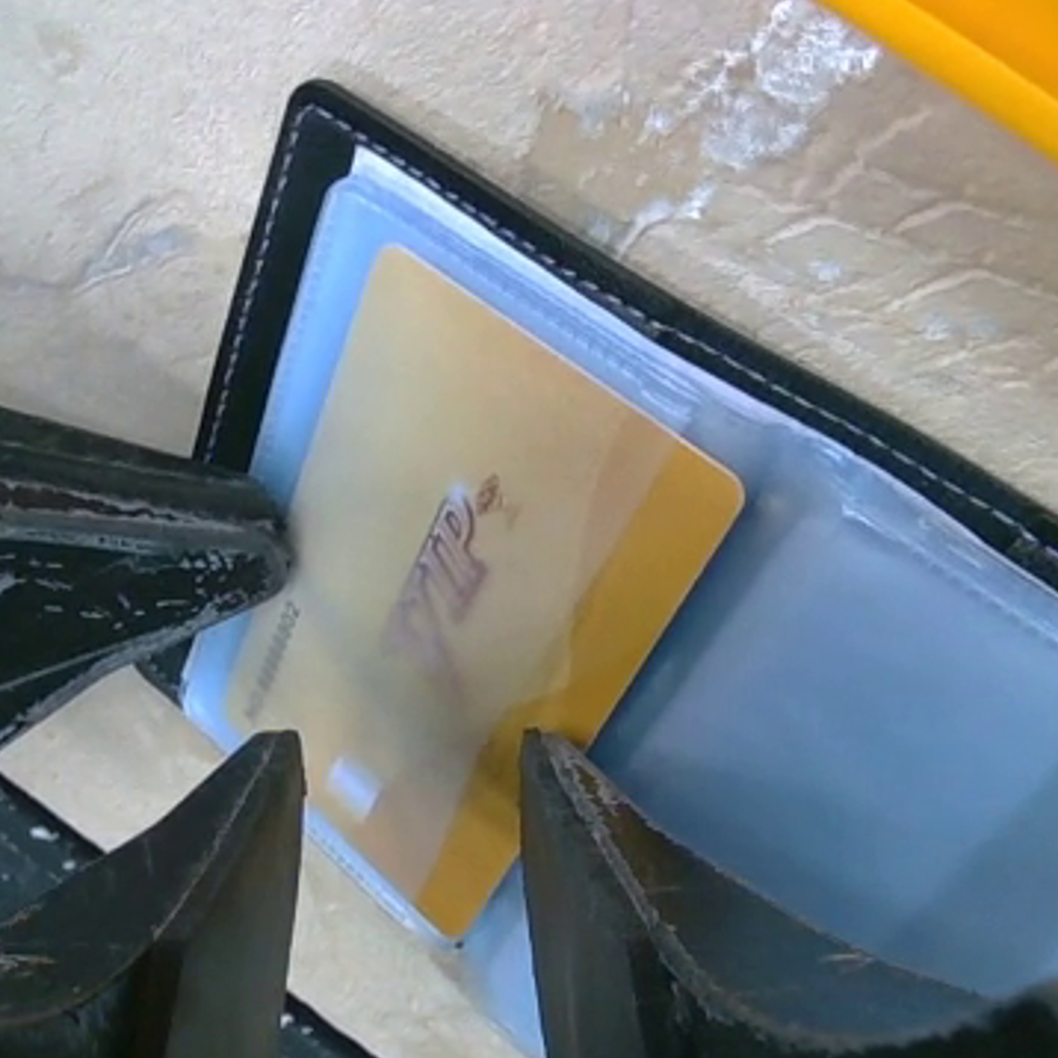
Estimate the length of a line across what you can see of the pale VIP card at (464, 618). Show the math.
True size: about 5.4 cm
Edge pixels: (293, 505), (607, 712)
Apparent size = sqrt((607 - 293)^2 + (712 - 505)^2) = 376 px
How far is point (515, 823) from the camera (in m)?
0.161
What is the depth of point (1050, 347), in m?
0.114
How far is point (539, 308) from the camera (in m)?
0.138
